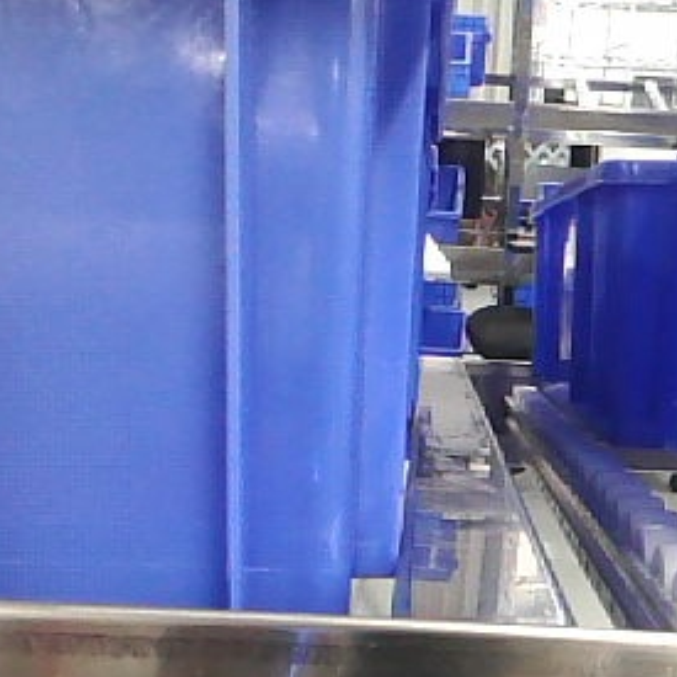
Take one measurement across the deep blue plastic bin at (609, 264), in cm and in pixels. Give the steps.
Real size: about 18.8 cm
Edge pixels: (609, 163), (609, 436)
Size in the image = 436 - 163 = 273 px
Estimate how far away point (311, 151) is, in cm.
24.7
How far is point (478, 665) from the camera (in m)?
0.24
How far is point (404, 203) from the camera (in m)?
0.29
